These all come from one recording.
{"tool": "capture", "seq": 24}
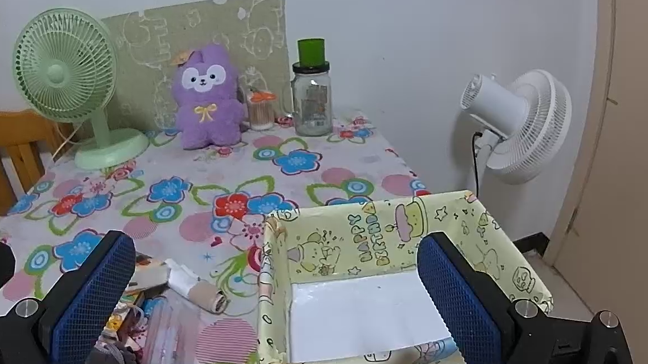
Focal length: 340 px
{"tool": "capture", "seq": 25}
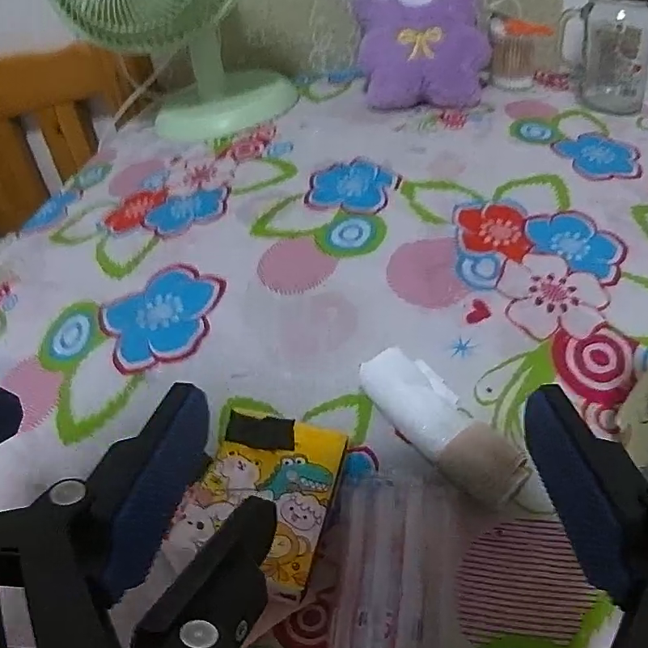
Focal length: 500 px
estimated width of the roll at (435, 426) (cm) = 2.6
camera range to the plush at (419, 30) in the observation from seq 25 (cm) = 46.3
